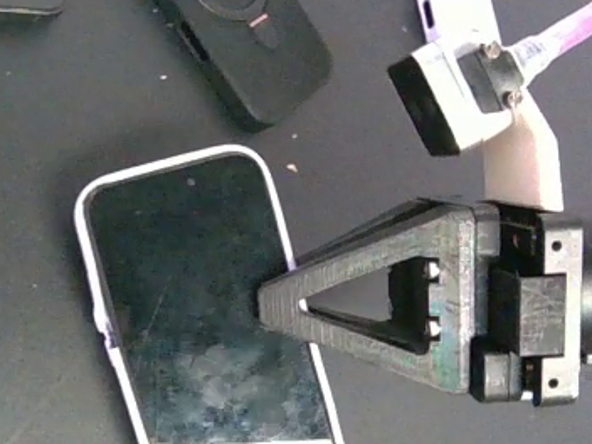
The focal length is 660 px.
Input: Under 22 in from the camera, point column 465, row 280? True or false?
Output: True
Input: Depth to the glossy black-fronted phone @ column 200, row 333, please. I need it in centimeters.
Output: 24.9 cm
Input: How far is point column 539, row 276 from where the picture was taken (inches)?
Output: 8.5 in
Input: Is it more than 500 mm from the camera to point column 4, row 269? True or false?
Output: False
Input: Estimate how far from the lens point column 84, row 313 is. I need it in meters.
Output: 0.241 m
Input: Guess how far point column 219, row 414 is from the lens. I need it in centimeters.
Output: 24.9 cm
